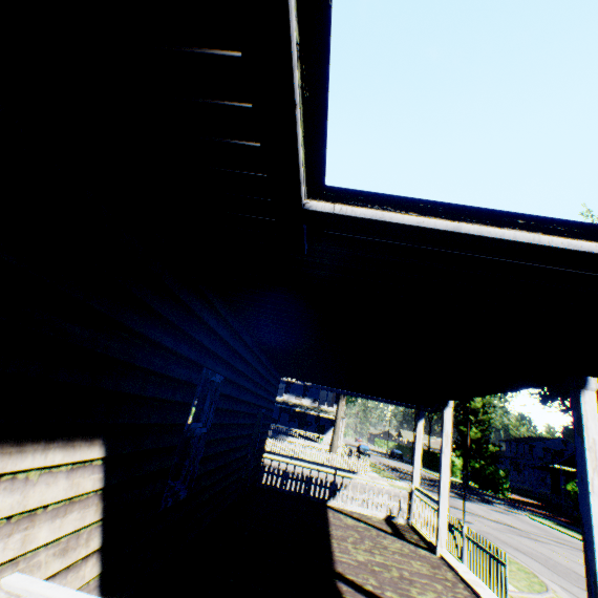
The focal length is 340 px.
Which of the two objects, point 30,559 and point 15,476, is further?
point 30,559

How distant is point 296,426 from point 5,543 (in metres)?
46.2

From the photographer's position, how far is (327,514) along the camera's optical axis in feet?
31.0

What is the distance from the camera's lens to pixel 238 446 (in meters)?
7.31

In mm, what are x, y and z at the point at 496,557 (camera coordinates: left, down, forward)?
(-4942, 6436, 8632)

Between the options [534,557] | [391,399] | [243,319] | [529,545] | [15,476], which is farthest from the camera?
[529,545]

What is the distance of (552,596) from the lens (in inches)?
398

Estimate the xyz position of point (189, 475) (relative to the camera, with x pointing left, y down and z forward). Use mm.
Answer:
(1511, 2421, 4748)

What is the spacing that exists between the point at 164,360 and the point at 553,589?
47.9 feet

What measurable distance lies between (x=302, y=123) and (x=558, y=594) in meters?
15.3

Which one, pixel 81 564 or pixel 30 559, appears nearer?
pixel 30 559

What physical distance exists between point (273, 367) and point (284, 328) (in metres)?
4.82

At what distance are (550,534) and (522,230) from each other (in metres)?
27.6

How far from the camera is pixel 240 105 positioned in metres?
1.55

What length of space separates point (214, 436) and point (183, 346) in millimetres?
2443

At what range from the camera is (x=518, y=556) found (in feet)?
45.3

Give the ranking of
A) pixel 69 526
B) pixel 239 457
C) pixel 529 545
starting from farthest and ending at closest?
1. pixel 529 545
2. pixel 239 457
3. pixel 69 526

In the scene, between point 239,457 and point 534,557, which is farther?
point 534,557

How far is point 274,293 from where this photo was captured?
395 centimetres

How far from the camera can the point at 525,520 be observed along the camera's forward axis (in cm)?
2405

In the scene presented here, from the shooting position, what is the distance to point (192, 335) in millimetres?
3809

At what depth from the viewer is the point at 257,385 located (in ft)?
26.7

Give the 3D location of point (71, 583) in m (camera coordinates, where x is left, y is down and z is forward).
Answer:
(1.65, 2.07, 2.55)
